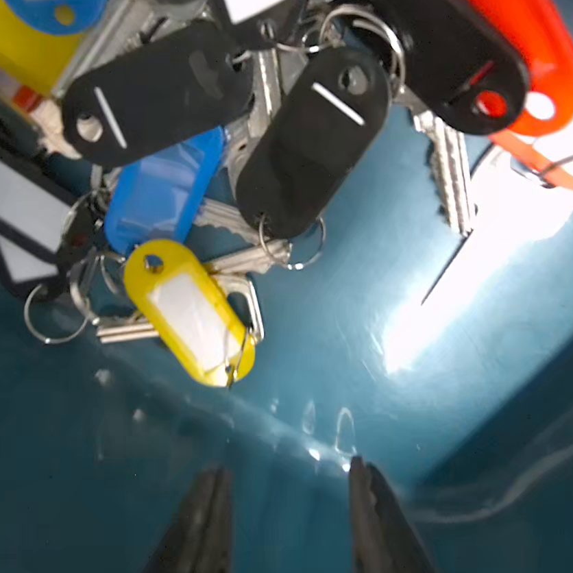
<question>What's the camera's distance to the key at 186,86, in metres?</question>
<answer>0.108 metres.</answer>
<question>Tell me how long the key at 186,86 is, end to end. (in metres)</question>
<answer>I make the key at 186,86 about 0.044 metres.</answer>
